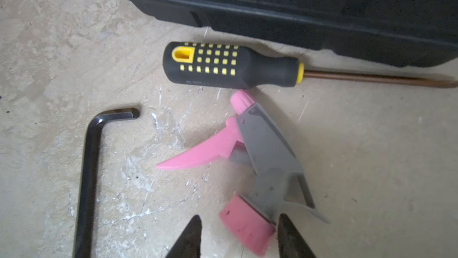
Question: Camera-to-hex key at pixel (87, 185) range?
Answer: 5.3 inches

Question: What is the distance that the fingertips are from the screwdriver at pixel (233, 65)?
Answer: 3.5 inches

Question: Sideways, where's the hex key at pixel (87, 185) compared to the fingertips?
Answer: left: 4.6 inches

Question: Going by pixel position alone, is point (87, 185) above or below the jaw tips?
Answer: above

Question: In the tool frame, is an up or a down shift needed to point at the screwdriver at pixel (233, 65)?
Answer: up

